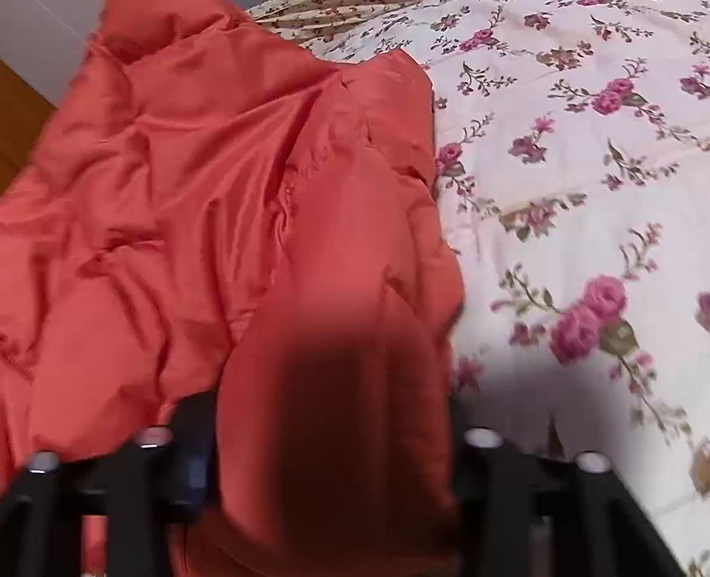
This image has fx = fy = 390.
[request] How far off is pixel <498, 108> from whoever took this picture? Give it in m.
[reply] 0.179
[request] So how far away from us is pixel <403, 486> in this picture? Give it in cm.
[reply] 7.5
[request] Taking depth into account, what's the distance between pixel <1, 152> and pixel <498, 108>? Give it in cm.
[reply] 174.3
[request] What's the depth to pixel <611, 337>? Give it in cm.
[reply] 10.0
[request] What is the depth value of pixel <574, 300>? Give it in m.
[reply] 0.113
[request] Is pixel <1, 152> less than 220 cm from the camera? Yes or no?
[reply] yes
